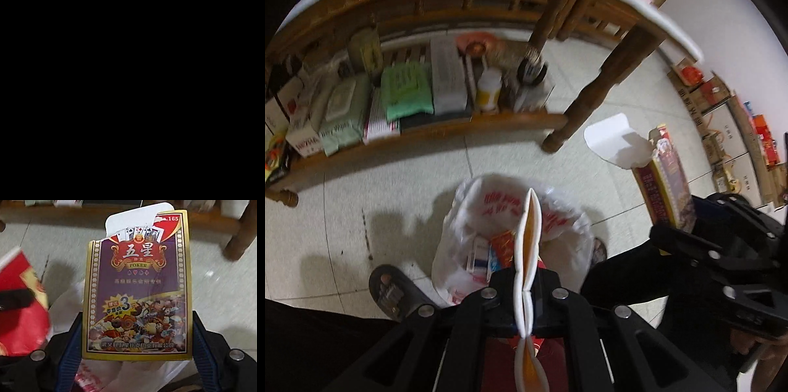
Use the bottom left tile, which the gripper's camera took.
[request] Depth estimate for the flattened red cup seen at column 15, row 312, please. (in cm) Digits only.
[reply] 15.9
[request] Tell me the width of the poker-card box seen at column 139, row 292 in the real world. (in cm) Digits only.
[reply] 5.6
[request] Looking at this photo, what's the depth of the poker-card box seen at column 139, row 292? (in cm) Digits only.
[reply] 10.5
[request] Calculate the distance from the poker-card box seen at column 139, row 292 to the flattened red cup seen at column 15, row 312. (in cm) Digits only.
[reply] 12.8
